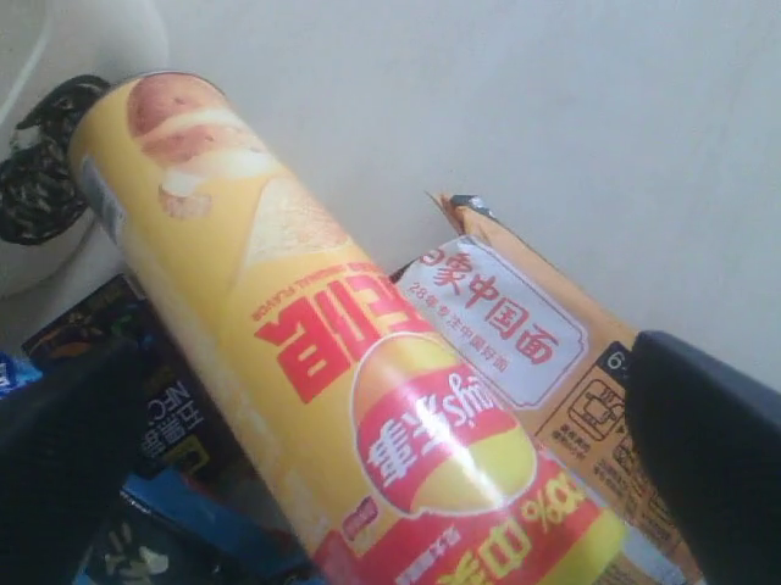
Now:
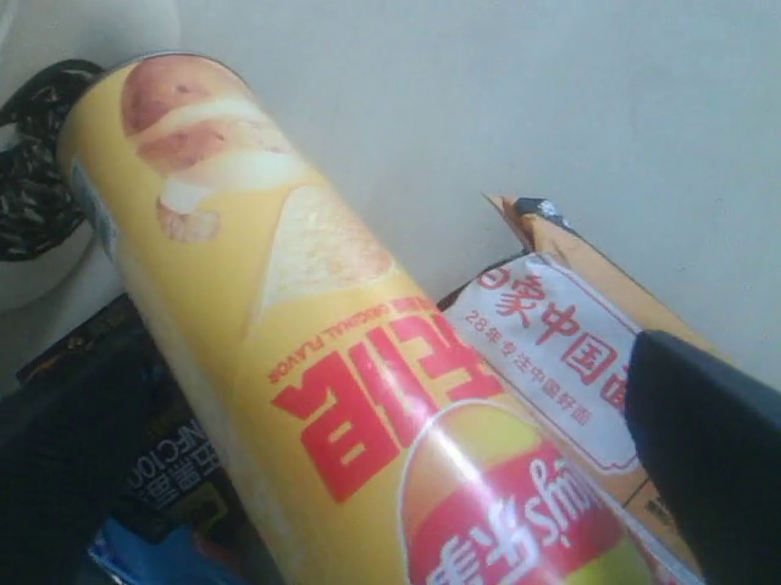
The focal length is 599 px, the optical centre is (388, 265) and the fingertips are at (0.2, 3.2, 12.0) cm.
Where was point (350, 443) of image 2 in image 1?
[315, 361]
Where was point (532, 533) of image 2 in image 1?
[447, 417]
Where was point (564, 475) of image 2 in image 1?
[474, 385]
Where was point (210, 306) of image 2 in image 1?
[204, 267]
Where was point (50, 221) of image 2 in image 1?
[56, 211]
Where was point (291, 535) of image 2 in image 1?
[269, 432]
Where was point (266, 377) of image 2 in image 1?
[250, 316]
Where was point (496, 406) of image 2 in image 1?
[426, 338]
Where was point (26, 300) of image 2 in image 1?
[27, 284]
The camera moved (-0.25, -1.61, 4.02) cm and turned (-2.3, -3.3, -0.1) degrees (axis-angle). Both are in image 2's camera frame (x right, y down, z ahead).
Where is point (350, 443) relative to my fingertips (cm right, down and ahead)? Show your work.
In image 1: (315, 361)
Lens distortion: small
With the camera's turn undone = (315, 361) rotated by (2.3, 3.3, 0.1) degrees = (350, 336)
Parallax in y = 336 - 443 = -107 px
Pixels from centre = 336 - 265 = 71 px
Depth = (focal length × move down - pixels from centre × move ahead) / parallax = (599 × (-1.61) - 71 × 4.02) / (-107) = (-964.39 - 285.42) / (-107) = -1249.81 / (-107) = 11.7 cm
Right of the camera = (x - centre x) × depth / focal length = (350 - 388) × 11.7 / 599 = -0.7 cm
Down from the camera = (y - centre y) × depth / focal length = (443 - 265) × 11.7 / 599 = 3.5 cm
Offset = (right, down, depth) - fingertips = (-0.7, 3.5, 11.7) - (0.2, 3.2, 12.0) = (-0.9, 0.3, -0.3) cm
Would closing now pinch that exact spot? yes
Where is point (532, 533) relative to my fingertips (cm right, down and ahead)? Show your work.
In image 1: (447, 417)
Lens distortion: small
With the camera's turn undone = (447, 417) rotated by (2.3, 3.3, 0.1) degrees = (481, 393)
Parallax in y = 393 - 533 = -140 px
Pixels from centre = 393 - 265 = 128 px
Depth = (focal length × move down - pixels from centre × move ahead) / parallax = (599 × (-1.61) - 128 × 4.02) / (-140) = (-964.39 - 514.56) / (-140) = -1478.95 / (-140) = 10.6 cm
Right of the camera = (x - centre x) × depth / focal length = (532 - 388) × 10.6 / 599 = 2.5 cm
Down from the camera = (y - centre y) × depth / focal length = (533 - 265) × 10.6 / 599 = 4.7 cm
Offset = (right, down, depth) - fingertips = (2.5, 4.7, 10.6) - (0.2, 3.2, 12.0) = (2.3, 1.5, -1.4) cm
Would closing now pinch that exact spot? maybe
